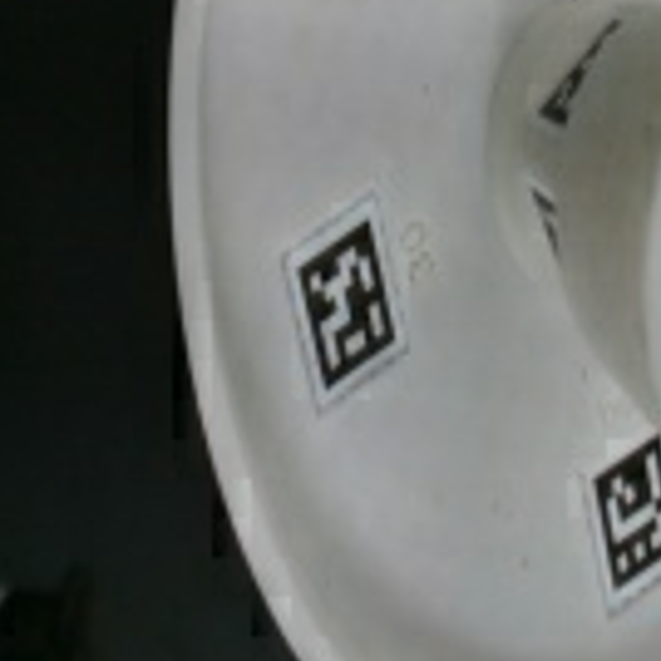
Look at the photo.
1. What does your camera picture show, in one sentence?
It shows a close-up of a whitish, round-edged object with black-and-white square markers stuck on it, against a dark background.
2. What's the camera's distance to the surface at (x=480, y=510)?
215 millimeters
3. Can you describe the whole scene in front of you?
A large, pale, rounded object with a curved rim fills most of the view. Black-and-white square marker stickers are attached to it, one in full view and another cut off at the right edge, and a raised rounded part at the upper right also carries dark markings. The area to the left is very dark.
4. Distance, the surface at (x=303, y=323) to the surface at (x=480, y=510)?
58 millimeters
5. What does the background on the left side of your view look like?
Very dark, almost black
